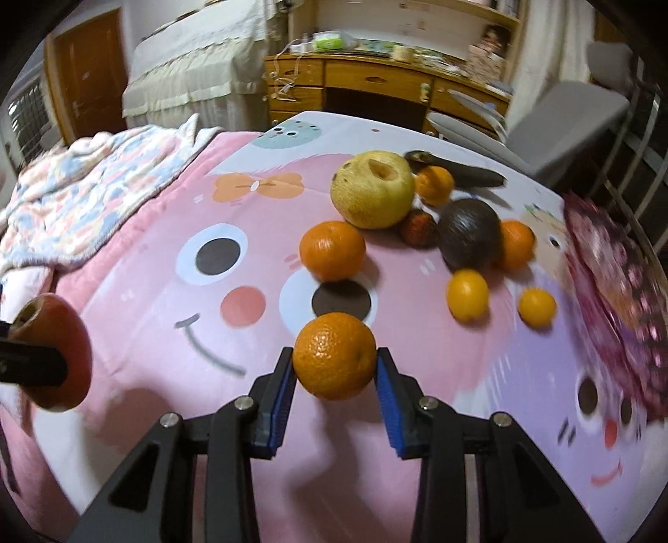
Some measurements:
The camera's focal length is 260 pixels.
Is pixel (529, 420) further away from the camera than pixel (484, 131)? No.
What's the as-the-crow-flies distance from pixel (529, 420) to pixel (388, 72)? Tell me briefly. The estimated distance from pixel (388, 72) to pixel (529, 420) is 121.0 centimetres.
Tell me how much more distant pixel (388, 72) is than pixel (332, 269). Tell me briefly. Taking pixel (332, 269) as the reference, pixel (388, 72) is farther away by 61.6 centimetres.
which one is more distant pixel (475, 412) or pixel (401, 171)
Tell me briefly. Between pixel (475, 412) and pixel (401, 171), the greater distance from the camera belongs to pixel (401, 171).
